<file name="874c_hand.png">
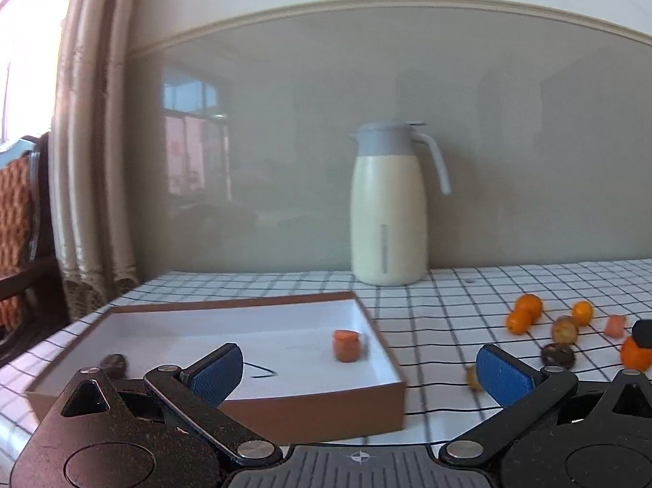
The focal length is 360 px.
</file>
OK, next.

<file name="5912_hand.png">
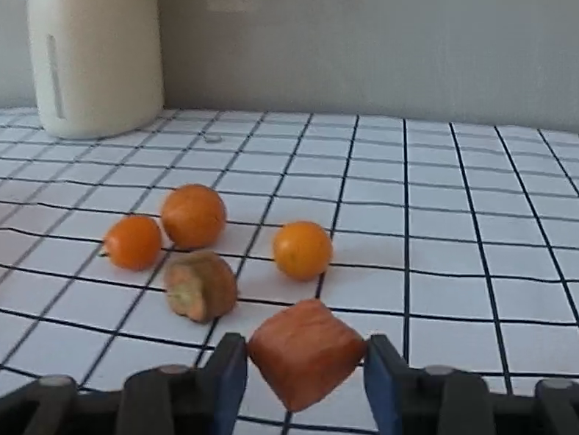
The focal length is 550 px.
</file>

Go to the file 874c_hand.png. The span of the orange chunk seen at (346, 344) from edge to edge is 0.032 meters.
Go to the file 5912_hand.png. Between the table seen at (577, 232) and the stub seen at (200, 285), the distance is 0.258 meters.
